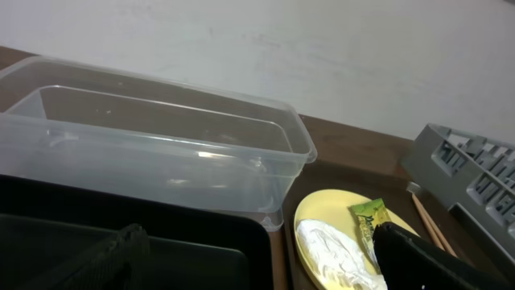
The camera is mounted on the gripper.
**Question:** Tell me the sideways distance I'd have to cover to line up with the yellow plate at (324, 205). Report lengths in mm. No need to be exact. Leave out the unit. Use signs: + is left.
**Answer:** -92

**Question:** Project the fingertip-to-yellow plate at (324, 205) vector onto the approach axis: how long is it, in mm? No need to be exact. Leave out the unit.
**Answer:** 222

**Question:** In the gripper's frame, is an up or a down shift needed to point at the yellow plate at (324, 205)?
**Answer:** down

